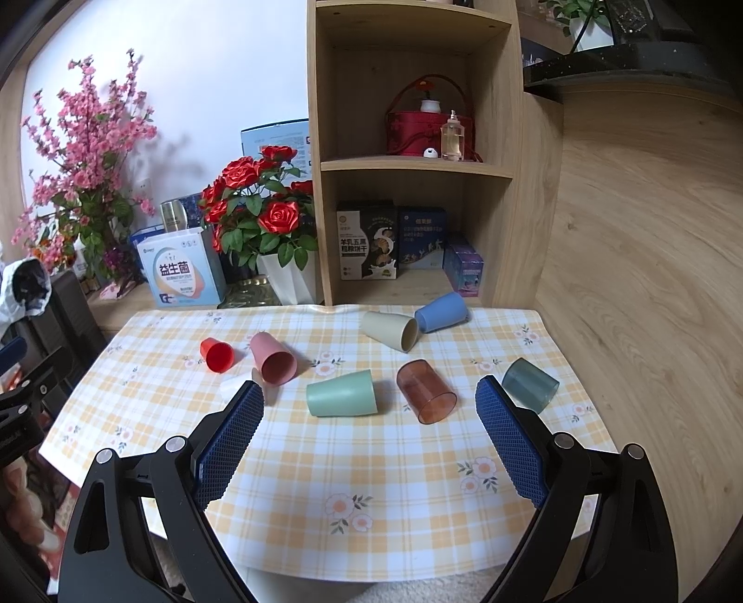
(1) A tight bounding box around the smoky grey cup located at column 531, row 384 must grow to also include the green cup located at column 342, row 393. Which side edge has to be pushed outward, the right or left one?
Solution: Left.
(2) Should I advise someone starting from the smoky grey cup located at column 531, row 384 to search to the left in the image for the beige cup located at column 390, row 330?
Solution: Yes.
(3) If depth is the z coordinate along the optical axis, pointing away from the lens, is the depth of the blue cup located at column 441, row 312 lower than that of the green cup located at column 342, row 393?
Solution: No.
